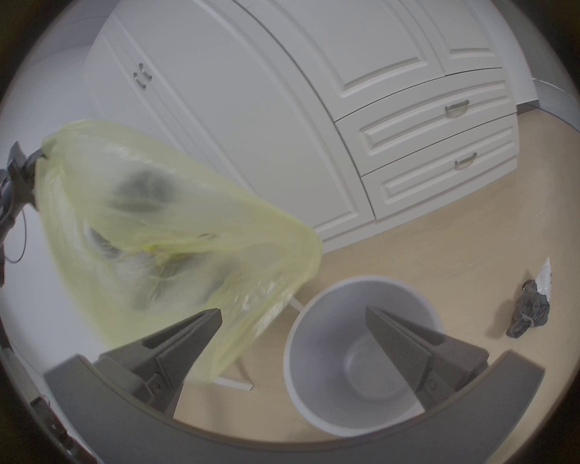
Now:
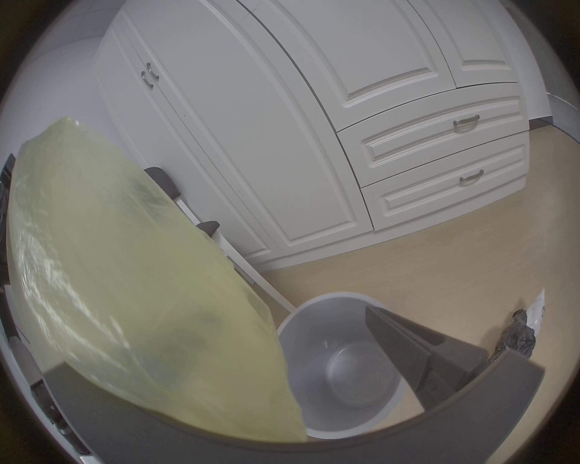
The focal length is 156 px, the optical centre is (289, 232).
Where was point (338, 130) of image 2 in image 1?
[336, 120]
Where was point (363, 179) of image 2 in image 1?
[363, 168]
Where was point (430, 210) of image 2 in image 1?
[429, 195]
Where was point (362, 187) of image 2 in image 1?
[362, 175]
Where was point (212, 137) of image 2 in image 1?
[208, 134]
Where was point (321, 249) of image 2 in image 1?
[323, 243]
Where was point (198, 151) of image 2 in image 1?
[194, 150]
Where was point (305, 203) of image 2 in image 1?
[306, 196]
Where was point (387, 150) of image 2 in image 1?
[384, 137]
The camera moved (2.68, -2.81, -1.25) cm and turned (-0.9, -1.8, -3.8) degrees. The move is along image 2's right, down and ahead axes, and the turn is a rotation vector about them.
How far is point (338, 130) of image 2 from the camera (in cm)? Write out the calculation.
In image 1: (336, 120)
Lens distortion: too large to triangulate
Estimated depth ≈ 36.6 cm
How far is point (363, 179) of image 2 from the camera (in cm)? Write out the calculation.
In image 1: (363, 168)
Lens distortion: too large to triangulate
Estimated depth ≈ 43.3 cm
